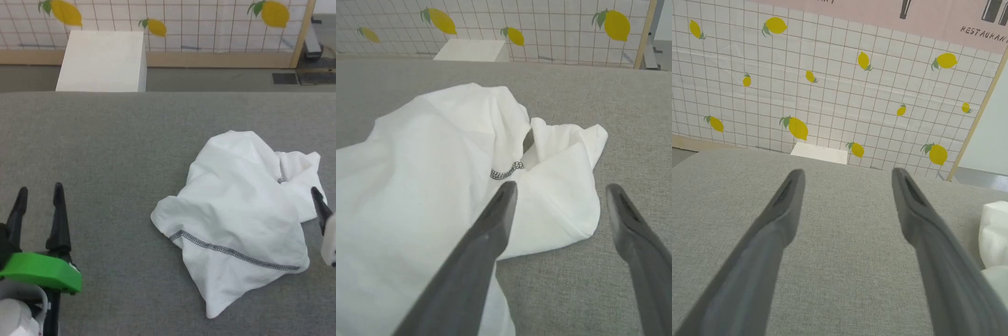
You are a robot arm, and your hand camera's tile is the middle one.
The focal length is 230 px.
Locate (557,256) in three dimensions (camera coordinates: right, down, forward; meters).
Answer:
(0.040, 0.067, 0.170)

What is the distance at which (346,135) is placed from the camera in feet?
1.003

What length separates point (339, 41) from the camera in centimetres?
110.0

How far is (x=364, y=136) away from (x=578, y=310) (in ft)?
0.936

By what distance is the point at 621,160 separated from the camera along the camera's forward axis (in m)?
0.203

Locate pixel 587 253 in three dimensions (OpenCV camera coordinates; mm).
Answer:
(62, 65, 165)

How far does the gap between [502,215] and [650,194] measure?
15.2cm

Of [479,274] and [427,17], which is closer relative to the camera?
[479,274]

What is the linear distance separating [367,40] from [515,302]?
1.221 m

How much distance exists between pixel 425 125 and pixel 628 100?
221 millimetres

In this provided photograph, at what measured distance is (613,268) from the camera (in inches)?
6.14

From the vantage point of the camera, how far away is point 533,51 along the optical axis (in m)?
0.834

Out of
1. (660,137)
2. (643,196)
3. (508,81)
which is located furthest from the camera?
(508,81)

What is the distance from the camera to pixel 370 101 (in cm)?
34.2

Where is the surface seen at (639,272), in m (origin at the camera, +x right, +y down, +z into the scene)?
(0.042, 0.033, 0.065)

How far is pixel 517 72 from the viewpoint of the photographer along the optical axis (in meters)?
0.324

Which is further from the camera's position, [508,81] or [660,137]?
[508,81]

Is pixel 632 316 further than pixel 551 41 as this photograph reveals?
No

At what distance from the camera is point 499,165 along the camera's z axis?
20.3cm

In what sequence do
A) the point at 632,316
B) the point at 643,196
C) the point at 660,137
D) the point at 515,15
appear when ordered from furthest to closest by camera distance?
the point at 515,15 > the point at 660,137 > the point at 643,196 > the point at 632,316

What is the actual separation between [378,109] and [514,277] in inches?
10.72

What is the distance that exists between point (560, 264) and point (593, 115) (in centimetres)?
16.3

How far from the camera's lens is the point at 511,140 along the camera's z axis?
0.694 feet
